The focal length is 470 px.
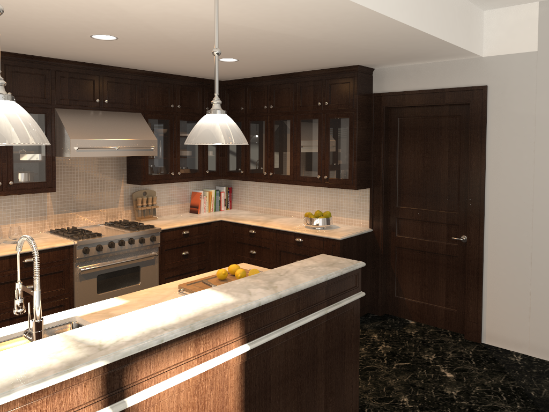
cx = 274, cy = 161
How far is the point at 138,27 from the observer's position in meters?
3.19

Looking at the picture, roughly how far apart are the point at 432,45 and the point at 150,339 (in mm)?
3083

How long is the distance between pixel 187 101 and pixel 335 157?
1926mm

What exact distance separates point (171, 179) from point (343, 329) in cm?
323

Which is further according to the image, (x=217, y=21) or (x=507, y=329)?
(x=507, y=329)

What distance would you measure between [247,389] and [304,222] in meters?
2.89

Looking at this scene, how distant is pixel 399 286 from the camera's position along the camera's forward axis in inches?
195

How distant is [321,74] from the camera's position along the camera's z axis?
5.04m

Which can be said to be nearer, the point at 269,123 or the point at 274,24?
the point at 274,24

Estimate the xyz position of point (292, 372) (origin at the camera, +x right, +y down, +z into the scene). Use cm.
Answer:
(9, 108, 242)

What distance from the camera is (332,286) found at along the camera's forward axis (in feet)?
8.79

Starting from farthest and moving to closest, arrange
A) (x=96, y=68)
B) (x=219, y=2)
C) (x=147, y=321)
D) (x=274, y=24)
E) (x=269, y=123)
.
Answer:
(x=269, y=123), (x=96, y=68), (x=274, y=24), (x=219, y=2), (x=147, y=321)

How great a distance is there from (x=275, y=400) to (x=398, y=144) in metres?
3.17

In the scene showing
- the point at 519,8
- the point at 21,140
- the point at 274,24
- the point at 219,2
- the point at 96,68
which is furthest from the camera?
the point at 96,68

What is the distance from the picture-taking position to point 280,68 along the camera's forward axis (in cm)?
500

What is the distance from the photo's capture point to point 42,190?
439 centimetres

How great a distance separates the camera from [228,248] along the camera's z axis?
561 centimetres

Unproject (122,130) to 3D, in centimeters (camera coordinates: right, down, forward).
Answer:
(-153, -31, 476)

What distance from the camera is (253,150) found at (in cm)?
572

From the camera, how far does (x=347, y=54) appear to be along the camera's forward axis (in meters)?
4.16

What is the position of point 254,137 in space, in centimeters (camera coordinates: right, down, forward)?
(-24, -29, 571)

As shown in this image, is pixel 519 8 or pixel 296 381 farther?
pixel 519 8

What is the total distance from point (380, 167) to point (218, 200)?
2.27m
